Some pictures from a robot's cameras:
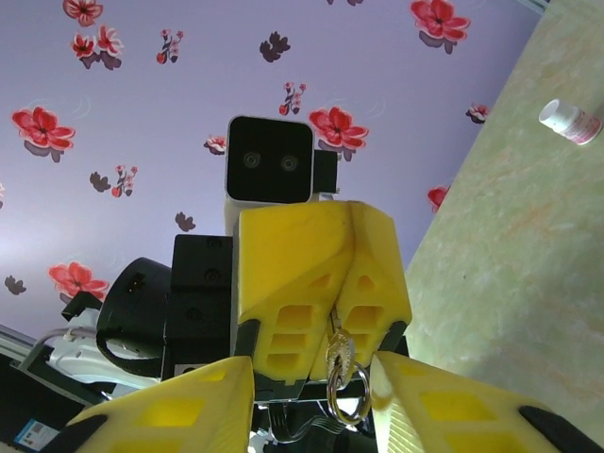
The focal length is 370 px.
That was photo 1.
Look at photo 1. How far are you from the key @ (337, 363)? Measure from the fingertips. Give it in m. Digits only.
0.009
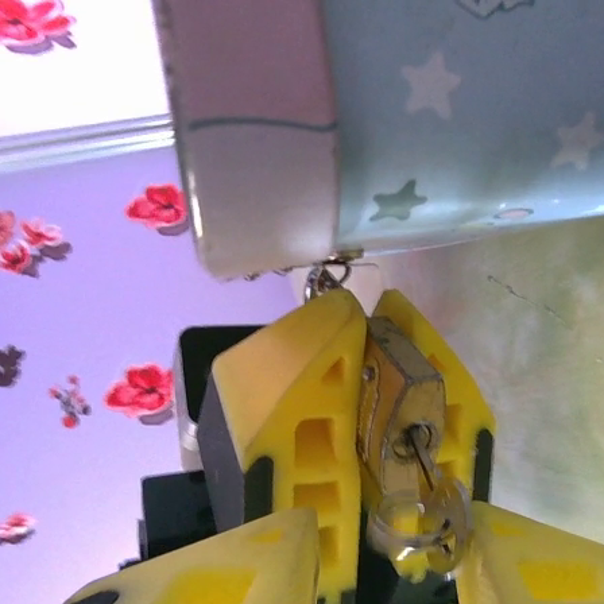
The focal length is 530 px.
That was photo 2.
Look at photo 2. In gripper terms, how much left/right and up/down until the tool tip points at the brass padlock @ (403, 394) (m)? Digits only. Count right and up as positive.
0.003, 0.020
